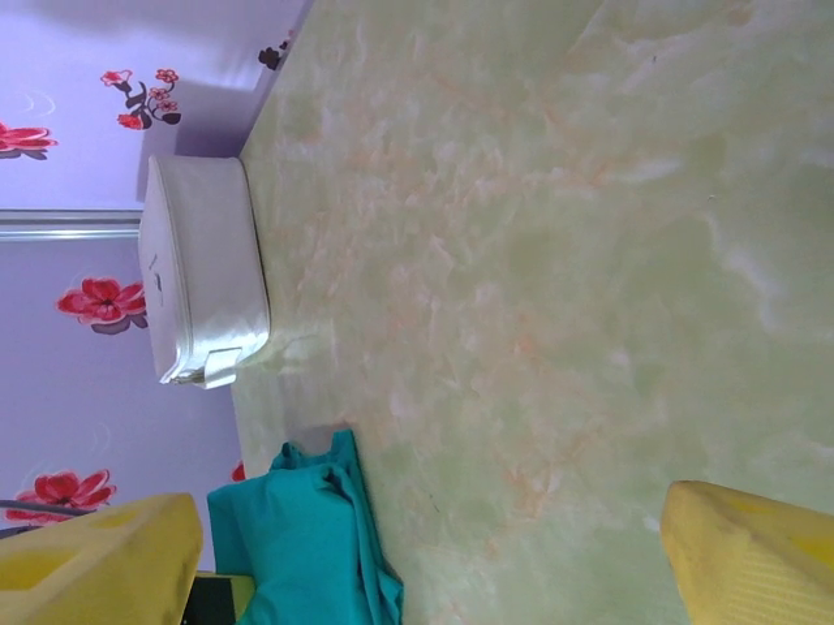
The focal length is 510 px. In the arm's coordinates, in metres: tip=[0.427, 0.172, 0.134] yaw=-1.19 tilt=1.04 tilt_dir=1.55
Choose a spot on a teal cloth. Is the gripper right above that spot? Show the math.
Teal cloth: at (293, 527)
Spot straight below the gripper: (749, 404)
Gap right in the picture ≈ -0.325 m
Gap up in the picture ≈ -0.169 m
Picture right, in the arm's axes = (cos(yaw), sin(yaw)) = (cos(-1.19), sin(-1.19)) = (0.372, -0.928)
Picture up, in the arm's axes = (-sin(yaw), cos(yaw)) = (0.928, 0.372)
Move = gap right × picture right + gap up × picture up = -0.325 × (0.372, -0.928) + (-0.169) × (0.928, 0.372) = (-0.278, 0.239) m
Goal = tip + move = (0.427, 0.172) + (-0.278, 0.239) = (0.149, 0.411) m
Length of the move = √((-0.278)² + 0.239²) = 0.367 m
Lined up (within 0.02 m)? 0.367 ≥ 0.02, so no
